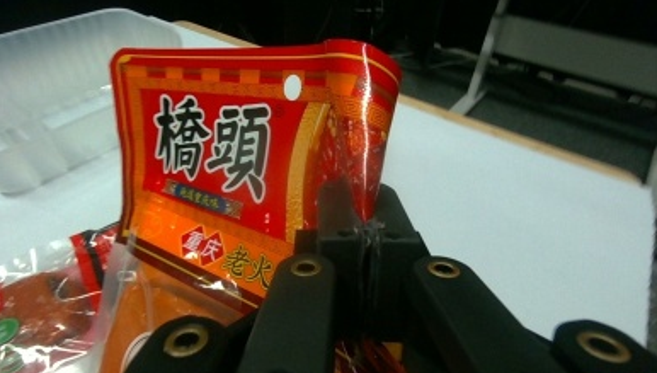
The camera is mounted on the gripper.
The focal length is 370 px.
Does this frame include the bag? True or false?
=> True
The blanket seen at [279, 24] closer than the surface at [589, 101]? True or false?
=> No blanket visible
